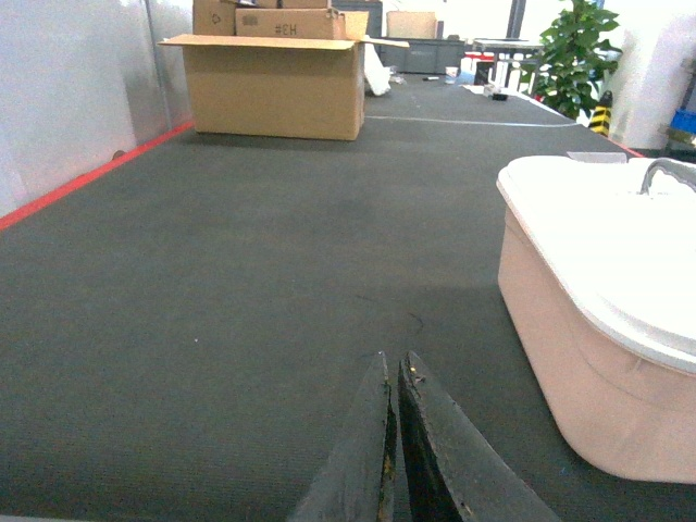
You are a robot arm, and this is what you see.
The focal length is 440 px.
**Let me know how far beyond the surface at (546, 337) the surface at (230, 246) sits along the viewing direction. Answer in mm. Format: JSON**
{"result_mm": 276}

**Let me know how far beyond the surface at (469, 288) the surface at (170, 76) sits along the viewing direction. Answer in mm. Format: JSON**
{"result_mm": 729}

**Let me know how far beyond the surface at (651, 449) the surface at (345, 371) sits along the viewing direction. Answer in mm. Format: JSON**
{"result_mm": 127}

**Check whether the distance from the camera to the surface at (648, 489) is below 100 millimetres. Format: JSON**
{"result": false}

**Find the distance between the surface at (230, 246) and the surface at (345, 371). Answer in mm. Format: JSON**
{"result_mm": 314}

